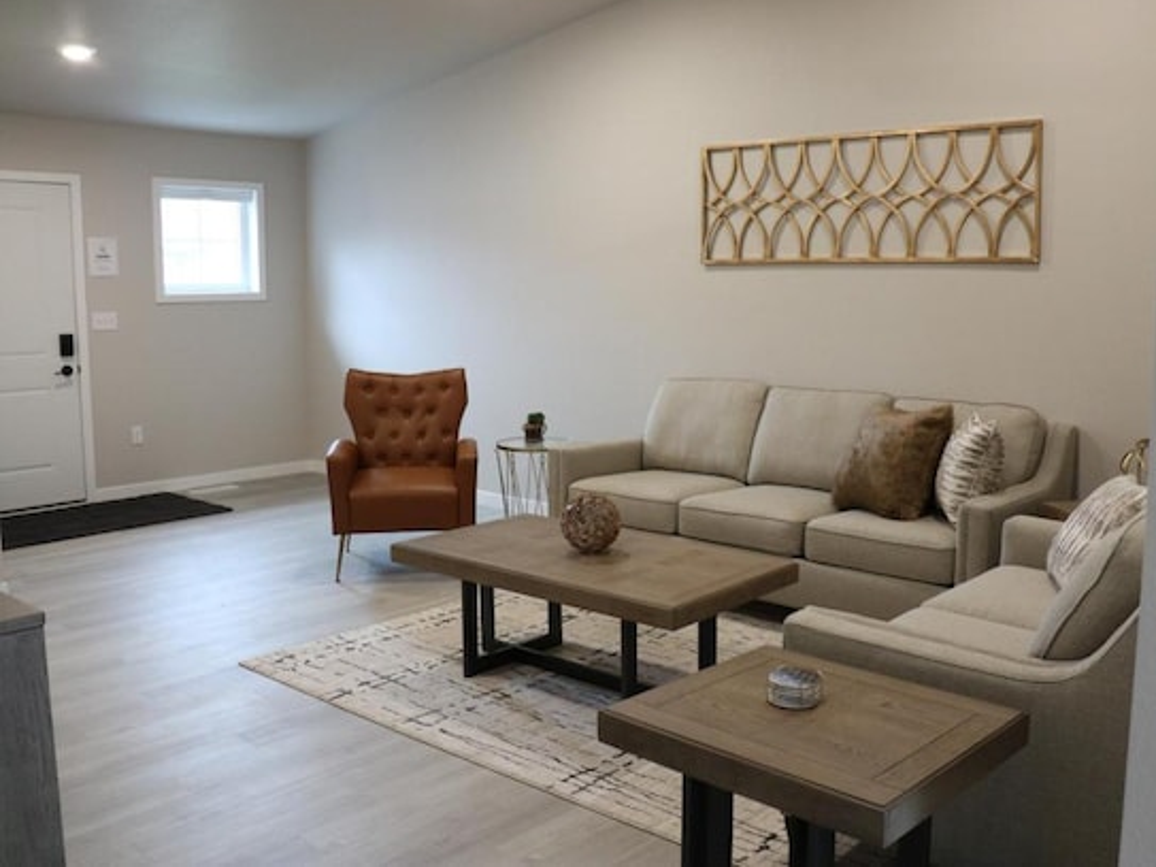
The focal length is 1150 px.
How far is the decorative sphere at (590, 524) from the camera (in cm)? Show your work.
Edge pixels: (590, 493), (590, 555)
Physical size ~ 20.7 cm
Size in pixels = 555 - 493 = 62 px
Distance = focal length * physical size / size in pixels = 1150 * 20.7 / 62 = 384.0 cm
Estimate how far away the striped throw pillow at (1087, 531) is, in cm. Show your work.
Edge pixels: (1047, 573), (1144, 484)
Physical size ~ 36.0 cm
Size in pixels = sqrt((1144 - 1047)**2 + (573 - 484)**2) = 132 px
Distance = focal length * physical size / size in pixels = 1150 * 36.0 / 132 = 313.6 cm
